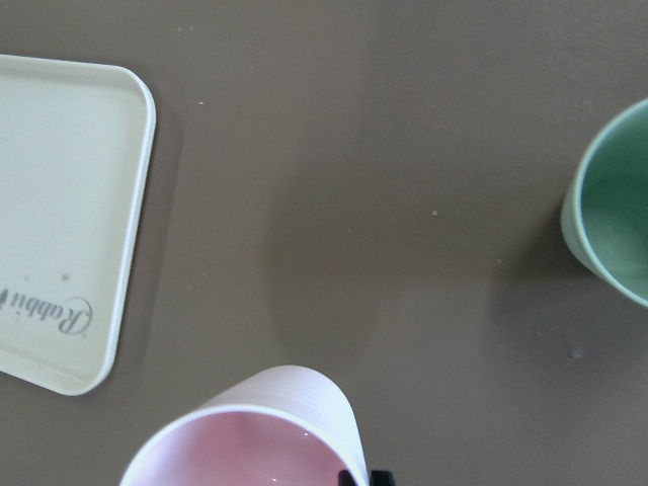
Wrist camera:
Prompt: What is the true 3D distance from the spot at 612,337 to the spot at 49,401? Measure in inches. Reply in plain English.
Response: Straight-line distance, the spot at 612,337 to the spot at 49,401: 14.2 in.

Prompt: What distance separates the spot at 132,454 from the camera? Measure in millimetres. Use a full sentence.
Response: The spot at 132,454 is at a depth of 313 mm.

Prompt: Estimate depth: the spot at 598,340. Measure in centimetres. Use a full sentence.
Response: The z-distance from the camera to the spot at 598,340 is 23.3 cm.

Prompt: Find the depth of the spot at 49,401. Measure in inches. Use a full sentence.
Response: Relative to the camera, the spot at 49,401 sits at a depth of 13.1 in.

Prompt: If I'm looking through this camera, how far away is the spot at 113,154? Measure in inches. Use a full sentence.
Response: Measured from the camera, the spot at 113,154 is 12.6 in away.

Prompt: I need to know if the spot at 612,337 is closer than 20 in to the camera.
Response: Yes.

